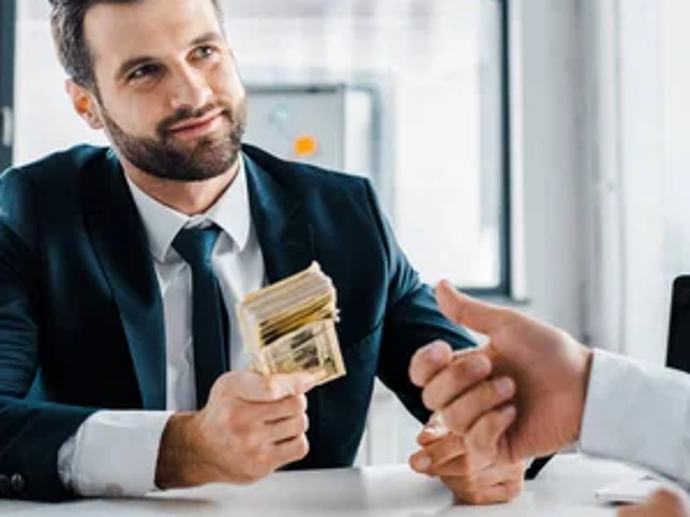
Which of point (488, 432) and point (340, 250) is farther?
point (340, 250)

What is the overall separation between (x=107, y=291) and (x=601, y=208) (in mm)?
3249

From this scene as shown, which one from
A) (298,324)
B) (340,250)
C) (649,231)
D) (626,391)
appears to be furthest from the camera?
(649,231)

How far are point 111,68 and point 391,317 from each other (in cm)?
58

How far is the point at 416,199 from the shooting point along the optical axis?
4.69 meters

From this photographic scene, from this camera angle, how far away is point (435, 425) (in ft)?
4.50

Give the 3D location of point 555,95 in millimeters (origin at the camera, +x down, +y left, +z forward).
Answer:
(-639, -825, 4727)

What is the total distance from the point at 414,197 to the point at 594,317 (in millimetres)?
825

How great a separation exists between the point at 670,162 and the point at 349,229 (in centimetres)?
277

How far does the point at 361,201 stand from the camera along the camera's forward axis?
1.90 metres

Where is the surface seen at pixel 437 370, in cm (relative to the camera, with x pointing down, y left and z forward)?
(11, -9, 117)

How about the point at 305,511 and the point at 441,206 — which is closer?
the point at 305,511

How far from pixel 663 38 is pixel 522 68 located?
1.95 feet

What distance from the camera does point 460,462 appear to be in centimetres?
128

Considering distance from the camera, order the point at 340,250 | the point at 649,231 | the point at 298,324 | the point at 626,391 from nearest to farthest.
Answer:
1. the point at 626,391
2. the point at 298,324
3. the point at 340,250
4. the point at 649,231

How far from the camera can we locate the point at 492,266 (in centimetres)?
478

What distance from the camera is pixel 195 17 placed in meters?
1.87

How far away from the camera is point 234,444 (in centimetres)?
124

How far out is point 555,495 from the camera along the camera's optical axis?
1.36m

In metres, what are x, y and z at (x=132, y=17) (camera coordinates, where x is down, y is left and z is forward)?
(-0.37, 0.33, 1.85)

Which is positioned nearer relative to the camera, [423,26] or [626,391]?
[626,391]

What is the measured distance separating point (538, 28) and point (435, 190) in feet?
2.50

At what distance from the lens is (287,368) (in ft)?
4.21
